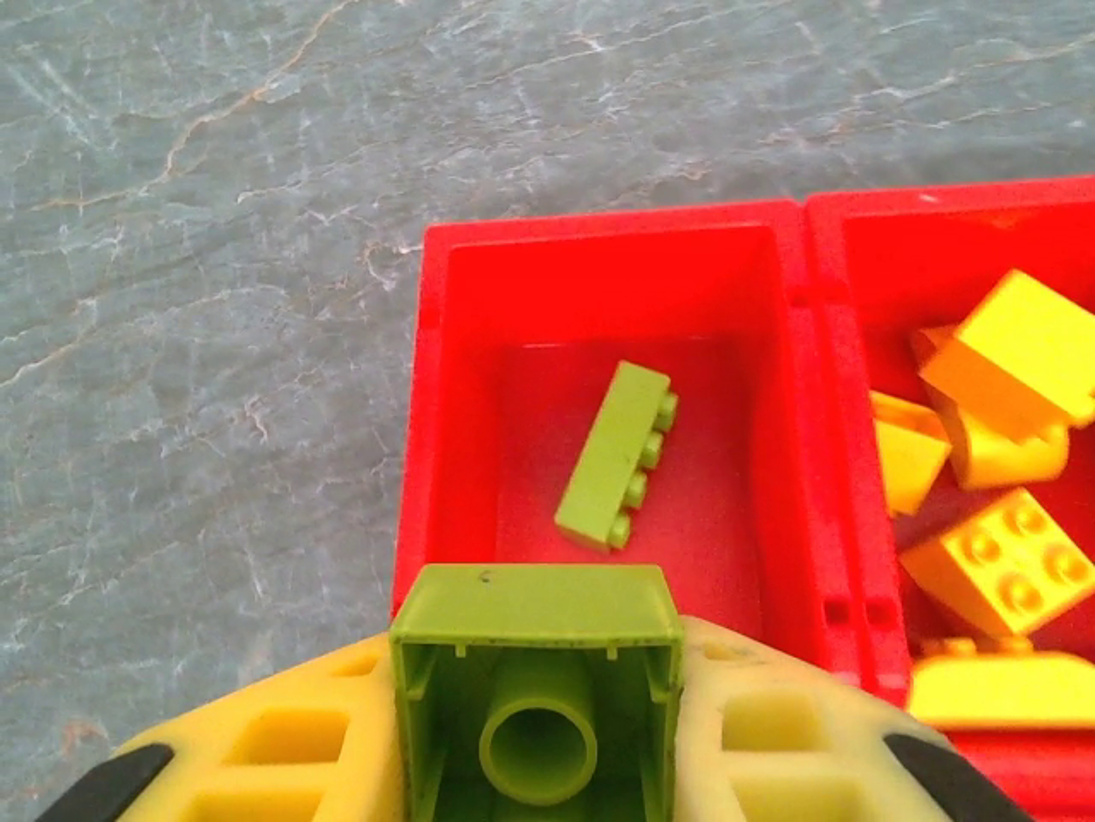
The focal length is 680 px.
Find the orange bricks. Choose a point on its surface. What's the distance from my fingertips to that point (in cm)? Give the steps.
Where the fingertips would meet: at (547, 662), depth ≈ 9.4 cm
Orange bricks: at (1001, 574), depth ≈ 19.7 cm
Ahead = object depth - fingertip depth = 19.7 - 9.4 = 10.3 cm
Right of the fingertips ≈ 13.6 cm
Down from the fingertips ≈ 1.3 cm
Distance = sqrt(ahead^2 + right^2 + down^2) = sqrt(10.3^2 + 13.6^2 + 1.3^2) = 17.1 cm
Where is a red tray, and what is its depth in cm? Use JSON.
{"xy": [599, 237], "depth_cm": 21.2}
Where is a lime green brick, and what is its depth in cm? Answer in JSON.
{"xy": [534, 687], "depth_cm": 7.4}
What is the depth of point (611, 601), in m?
0.08
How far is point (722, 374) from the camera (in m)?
0.27
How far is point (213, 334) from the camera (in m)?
0.32
